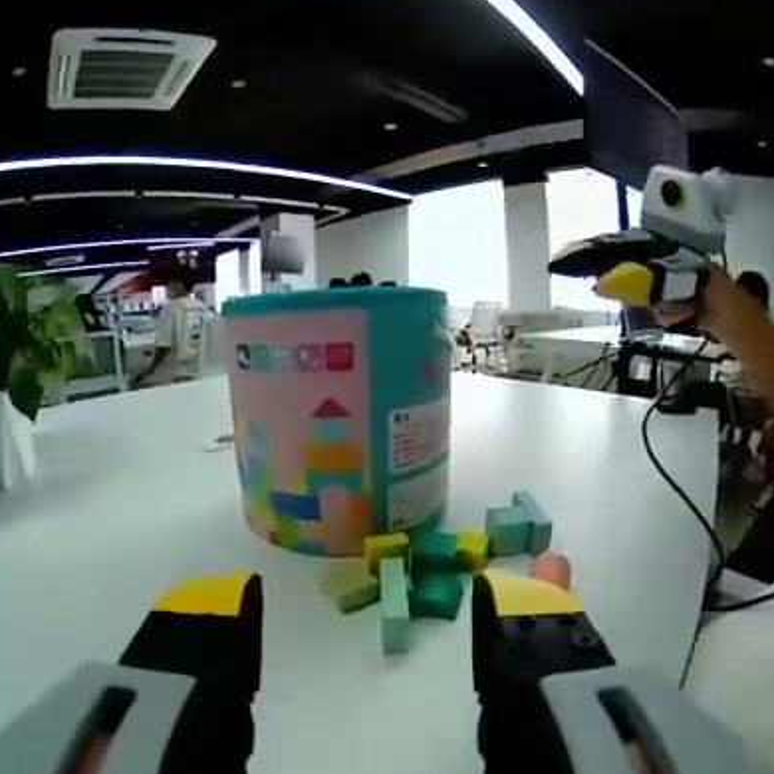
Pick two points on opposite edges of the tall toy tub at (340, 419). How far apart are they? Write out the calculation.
Actual size ≈ 17.4 cm
Edges: (233, 429), (449, 415)
Size in the image = √((449 - 233)² + (429 - 415)²) = 216 px
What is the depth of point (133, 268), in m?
5.86
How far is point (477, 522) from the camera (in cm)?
35.7
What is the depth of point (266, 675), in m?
0.19
